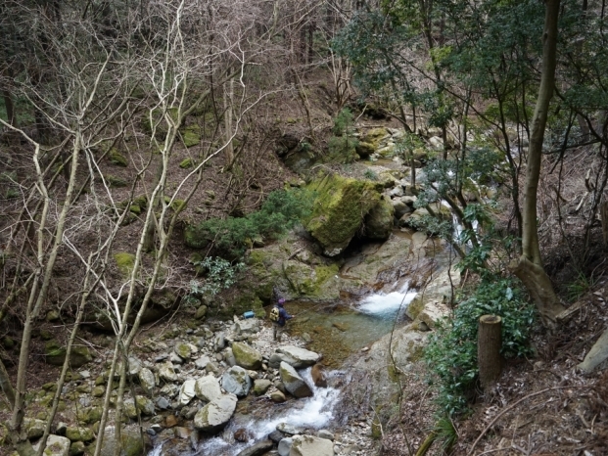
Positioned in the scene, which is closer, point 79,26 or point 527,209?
point 527,209

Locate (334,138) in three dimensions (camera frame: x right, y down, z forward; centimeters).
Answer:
(92, -271, 1506)

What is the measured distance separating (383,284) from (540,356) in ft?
21.7

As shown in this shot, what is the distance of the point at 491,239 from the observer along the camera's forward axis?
5.56 meters

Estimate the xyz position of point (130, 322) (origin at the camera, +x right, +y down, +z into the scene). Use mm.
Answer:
(-3503, 1910, 10024)

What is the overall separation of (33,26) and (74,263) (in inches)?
173

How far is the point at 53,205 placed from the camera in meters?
8.17

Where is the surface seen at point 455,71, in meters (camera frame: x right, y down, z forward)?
(1.81, -1.86, 5.93)

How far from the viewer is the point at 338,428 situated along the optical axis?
24.4 feet

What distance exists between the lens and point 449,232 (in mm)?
6521

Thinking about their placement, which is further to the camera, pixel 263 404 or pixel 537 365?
pixel 263 404

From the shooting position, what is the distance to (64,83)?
9343 millimetres

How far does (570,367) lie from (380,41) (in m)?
4.05

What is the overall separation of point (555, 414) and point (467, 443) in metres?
0.94

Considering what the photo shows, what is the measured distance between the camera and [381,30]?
6.17 m

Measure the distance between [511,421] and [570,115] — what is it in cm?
337

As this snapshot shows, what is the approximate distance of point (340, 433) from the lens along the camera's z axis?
23.9ft

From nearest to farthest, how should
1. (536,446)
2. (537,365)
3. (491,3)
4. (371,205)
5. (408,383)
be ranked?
(536,446) → (537,365) → (491,3) → (408,383) → (371,205)

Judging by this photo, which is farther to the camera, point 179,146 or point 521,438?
point 179,146

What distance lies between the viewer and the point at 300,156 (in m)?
15.4

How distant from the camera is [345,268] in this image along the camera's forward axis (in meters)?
12.0

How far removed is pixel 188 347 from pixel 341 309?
3.30 m

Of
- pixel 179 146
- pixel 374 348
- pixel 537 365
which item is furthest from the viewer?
pixel 179 146
